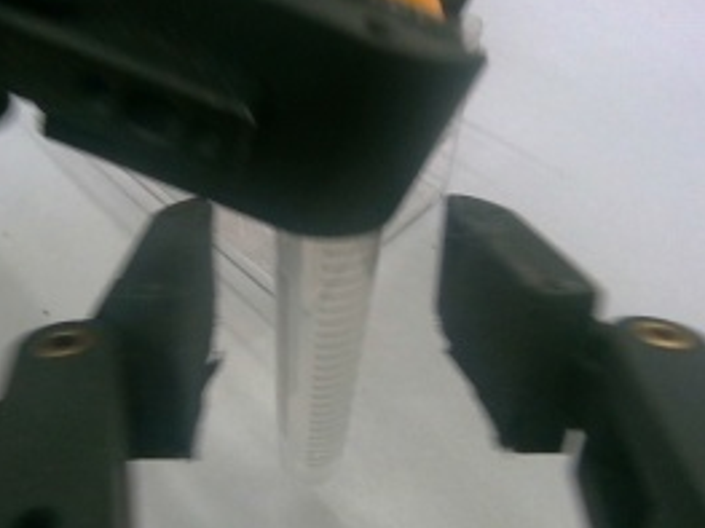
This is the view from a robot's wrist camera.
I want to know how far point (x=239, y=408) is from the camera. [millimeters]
172

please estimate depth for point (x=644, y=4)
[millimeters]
333

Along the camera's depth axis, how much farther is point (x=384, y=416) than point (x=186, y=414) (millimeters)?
94

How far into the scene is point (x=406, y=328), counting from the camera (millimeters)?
194

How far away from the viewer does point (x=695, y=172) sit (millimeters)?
247

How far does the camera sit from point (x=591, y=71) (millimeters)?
290

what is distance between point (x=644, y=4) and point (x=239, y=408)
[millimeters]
311

